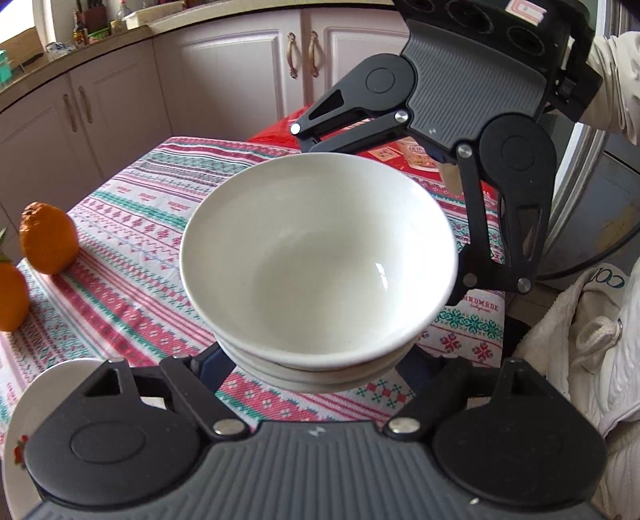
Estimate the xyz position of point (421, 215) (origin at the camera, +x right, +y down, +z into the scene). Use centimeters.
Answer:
(4.9, -2.5, 13.2)

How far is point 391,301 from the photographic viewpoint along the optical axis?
14.2 cm

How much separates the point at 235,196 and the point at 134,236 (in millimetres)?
246

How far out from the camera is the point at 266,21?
617 mm

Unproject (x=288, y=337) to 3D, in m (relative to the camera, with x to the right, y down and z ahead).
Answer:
(-0.014, 0.032, 0.138)

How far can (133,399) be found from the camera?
0.206 feet

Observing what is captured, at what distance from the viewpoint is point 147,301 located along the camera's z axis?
0.245 meters

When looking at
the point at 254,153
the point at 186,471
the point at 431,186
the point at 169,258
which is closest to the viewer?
the point at 186,471

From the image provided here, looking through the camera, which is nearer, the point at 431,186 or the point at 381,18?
the point at 431,186

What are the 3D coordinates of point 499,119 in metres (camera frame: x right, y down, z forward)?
(0.090, -0.074, 0.113)

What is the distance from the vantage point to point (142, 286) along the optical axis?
0.257m

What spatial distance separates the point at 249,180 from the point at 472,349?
0.201 m

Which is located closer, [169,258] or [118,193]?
[169,258]

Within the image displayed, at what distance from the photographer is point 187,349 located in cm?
21.6

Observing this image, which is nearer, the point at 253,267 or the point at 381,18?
the point at 253,267

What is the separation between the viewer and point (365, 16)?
545mm

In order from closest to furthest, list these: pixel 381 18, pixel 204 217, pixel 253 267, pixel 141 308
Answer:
pixel 204 217
pixel 253 267
pixel 141 308
pixel 381 18

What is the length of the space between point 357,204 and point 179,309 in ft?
0.588

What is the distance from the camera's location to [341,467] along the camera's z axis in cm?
4.7

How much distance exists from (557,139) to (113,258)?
968mm

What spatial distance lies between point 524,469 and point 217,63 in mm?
1092

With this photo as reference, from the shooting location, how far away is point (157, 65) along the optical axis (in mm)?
834

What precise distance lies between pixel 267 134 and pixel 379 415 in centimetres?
49.1
